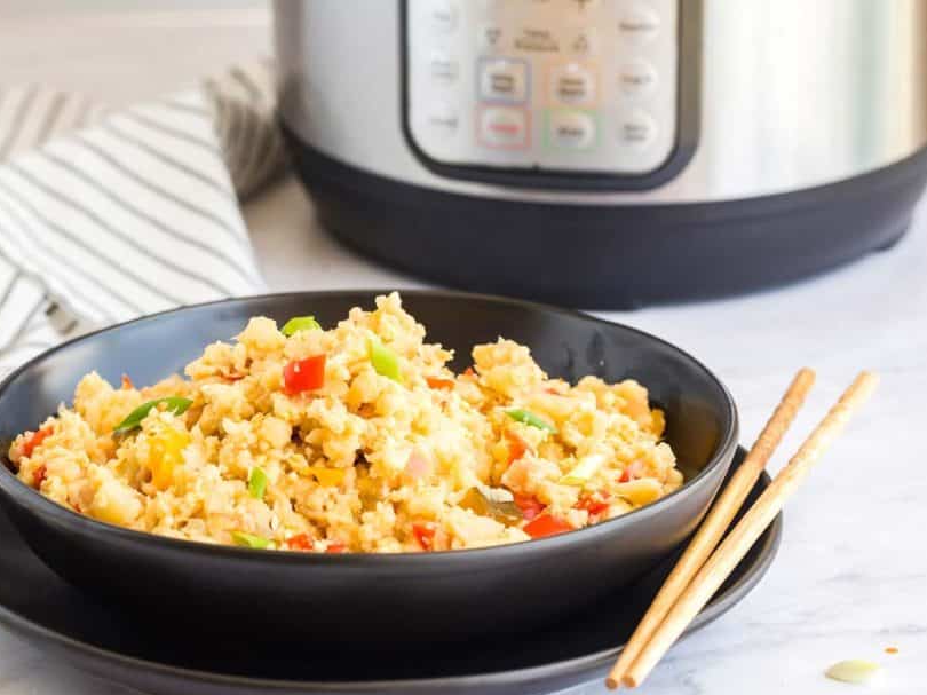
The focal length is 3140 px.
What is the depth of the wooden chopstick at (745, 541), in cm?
102.4
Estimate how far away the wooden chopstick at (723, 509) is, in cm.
103.9
